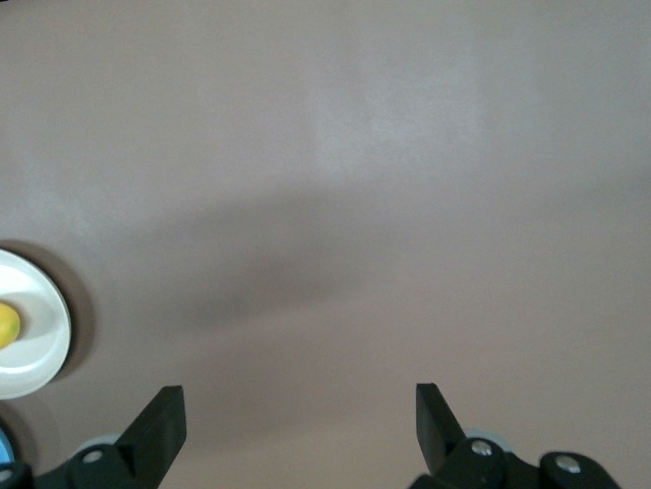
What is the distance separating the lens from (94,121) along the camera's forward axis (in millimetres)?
456

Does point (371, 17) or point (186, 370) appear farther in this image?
point (186, 370)

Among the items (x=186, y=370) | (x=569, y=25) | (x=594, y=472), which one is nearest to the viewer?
(x=594, y=472)

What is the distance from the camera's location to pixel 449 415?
0.124m

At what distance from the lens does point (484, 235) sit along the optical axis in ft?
1.563

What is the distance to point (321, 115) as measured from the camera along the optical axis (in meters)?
0.452

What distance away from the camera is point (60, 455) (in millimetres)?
544

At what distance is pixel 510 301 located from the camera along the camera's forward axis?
49.2cm

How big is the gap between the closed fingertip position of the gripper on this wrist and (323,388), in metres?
0.377

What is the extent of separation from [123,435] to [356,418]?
0.457m

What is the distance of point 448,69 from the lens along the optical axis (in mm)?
440

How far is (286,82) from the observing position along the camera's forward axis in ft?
1.460

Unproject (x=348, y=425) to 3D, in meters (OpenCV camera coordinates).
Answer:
(0.027, 0.241, 0.528)

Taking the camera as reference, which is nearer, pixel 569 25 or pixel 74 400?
pixel 569 25

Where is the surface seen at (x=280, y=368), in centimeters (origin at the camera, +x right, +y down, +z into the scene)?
(-6.2, 15.9, 51.4)

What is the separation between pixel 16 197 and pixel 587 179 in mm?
686

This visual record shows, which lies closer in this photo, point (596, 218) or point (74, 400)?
point (596, 218)

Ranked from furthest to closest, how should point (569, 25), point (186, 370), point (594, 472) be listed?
point (186, 370) → point (569, 25) → point (594, 472)

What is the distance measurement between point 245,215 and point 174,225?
3.49 inches

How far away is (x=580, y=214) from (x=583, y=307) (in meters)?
0.119

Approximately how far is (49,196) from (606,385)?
2.451ft

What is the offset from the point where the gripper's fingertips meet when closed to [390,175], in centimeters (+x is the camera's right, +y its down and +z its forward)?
(8.4, -14.2, 30.0)

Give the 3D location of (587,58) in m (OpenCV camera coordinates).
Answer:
(0.290, -0.210, 0.436)

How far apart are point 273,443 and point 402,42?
530 mm

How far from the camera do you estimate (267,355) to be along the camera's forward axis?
510 mm

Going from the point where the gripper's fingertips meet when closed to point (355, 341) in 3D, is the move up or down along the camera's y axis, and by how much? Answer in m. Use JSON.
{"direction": "down", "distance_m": 0.063}

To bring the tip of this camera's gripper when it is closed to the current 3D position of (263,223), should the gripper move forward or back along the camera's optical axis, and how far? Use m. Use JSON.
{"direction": "forward", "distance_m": 0.313}
